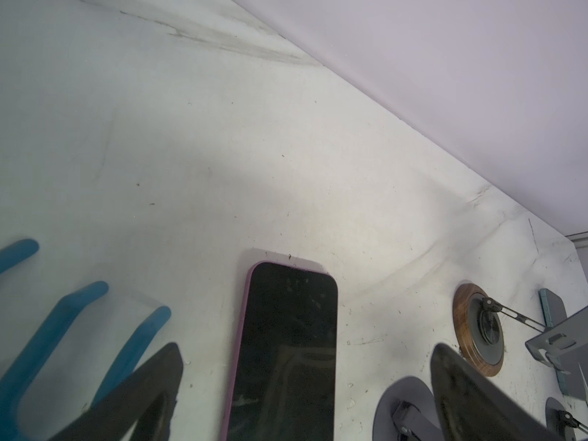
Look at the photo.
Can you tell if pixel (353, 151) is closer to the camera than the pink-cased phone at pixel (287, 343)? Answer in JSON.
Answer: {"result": false}
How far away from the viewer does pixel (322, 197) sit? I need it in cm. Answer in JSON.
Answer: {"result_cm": 22.4}
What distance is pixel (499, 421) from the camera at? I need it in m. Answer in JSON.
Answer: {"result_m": 0.061}
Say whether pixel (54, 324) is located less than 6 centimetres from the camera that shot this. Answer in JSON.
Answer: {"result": false}
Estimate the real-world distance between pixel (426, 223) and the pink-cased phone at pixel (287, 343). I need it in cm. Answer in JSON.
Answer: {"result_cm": 22.3}
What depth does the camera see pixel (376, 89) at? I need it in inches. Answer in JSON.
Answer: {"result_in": 13.3}
